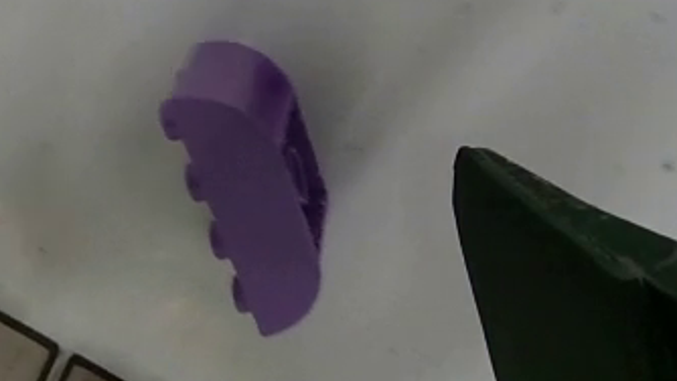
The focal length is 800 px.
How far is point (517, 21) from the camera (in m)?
0.176
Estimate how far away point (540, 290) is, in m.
0.106
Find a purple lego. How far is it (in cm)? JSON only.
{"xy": [230, 108], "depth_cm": 16.1}
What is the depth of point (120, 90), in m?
0.198
